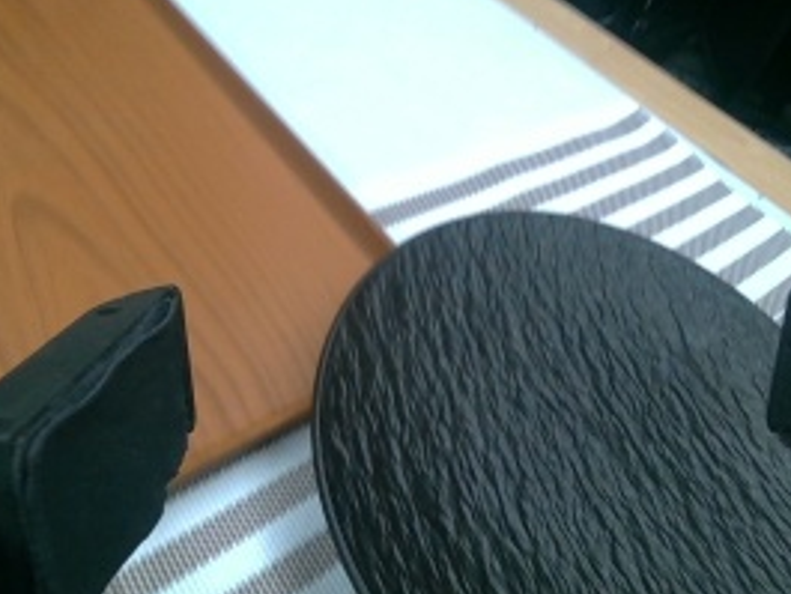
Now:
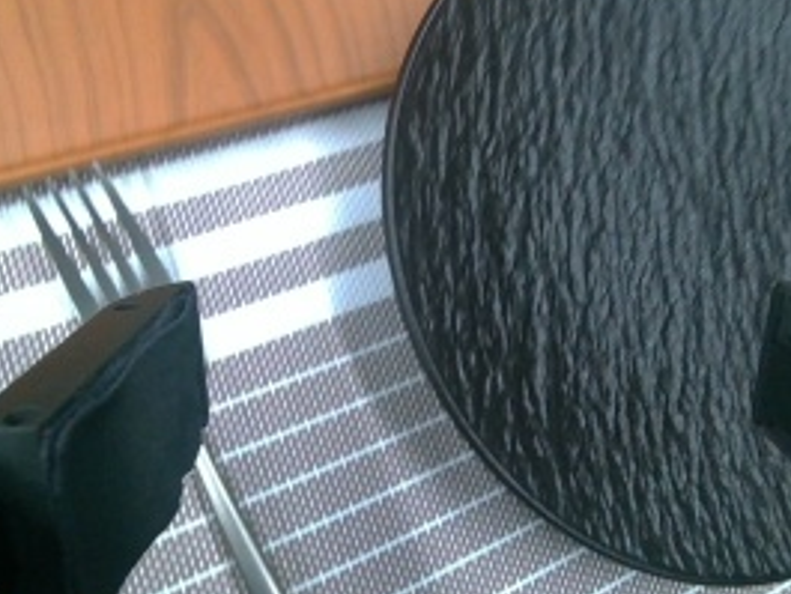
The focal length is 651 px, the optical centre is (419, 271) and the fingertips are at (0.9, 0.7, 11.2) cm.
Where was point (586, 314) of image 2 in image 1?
[537, 561]
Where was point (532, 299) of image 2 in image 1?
[483, 561]
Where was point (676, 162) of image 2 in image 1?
[566, 406]
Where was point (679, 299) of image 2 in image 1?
[615, 522]
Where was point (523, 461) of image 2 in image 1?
out of view
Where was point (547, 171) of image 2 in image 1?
[461, 443]
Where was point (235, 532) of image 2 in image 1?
out of view
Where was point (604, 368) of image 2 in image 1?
out of view
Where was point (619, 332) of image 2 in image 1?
[573, 570]
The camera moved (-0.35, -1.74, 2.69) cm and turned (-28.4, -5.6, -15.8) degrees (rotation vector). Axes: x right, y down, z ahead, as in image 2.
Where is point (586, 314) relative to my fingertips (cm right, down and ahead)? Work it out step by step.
In image 1: (537, 561)
Lens distortion: small
Corrected for the turn = (537, 561) rotated by (28.4, 5.6, 15.8) degrees = (555, 254)
Shift in y = 254 - 314 = -60 px
Pixels from centre = 254 - 271 = -17 px
Depth = (focal length * move down - pixels from centre * move ahead) / shift = (651 * (-1.74) - (-17) * 2.69) / (-60) = (-1132.74 - (-45.73)) / (-60) = -1087.01 / (-60) = 18.1 cm
Right of the camera = (x - centre x) * depth / focal length = (586 - 419) * 18.1 / 651 = 4.6 cm
Down from the camera = (y - centre y) * depth / focal length = (314 - 271) * 18.1 / 651 = 1.2 cm
Offset = (right, down, depth) - fingertips = (4.6, 1.2, 18.1) - (0.9, 0.7, 11.2) = (3.7, 0.5, 6.9) cm
Between the fingers? no
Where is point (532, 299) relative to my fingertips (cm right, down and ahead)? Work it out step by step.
In image 1: (483, 561)
Lens distortion: small
Corrected for the turn = (483, 561) rotated by (28.4, 5.6, 15.8) degrees = (507, 240)
Shift in y = 240 - 299 = -59 px
Pixels from centre = 240 - 271 = -31 px
Depth = (focal length * move down - pixels from centre * move ahead) / shift = (651 * (-1.74) - (-31) * 2.69) / (-59) = (-1132.74 - (-83.39)) / (-59) = -1049.35 / (-59) = 17.8 cm
Right of the camera = (x - centre x) * depth / focal length = (532 - 419) * 17.8 / 651 = 3.1 cm
Down from the camera = (y - centre y) * depth / focal length = (299 - 271) * 17.8 / 651 = 0.8 cm
Offset = (right, down, depth) - fingertips = (3.1, 0.8, 17.8) - (0.9, 0.7, 11.2) = (2.2, 0.1, 6.6) cm
Between the fingers? no
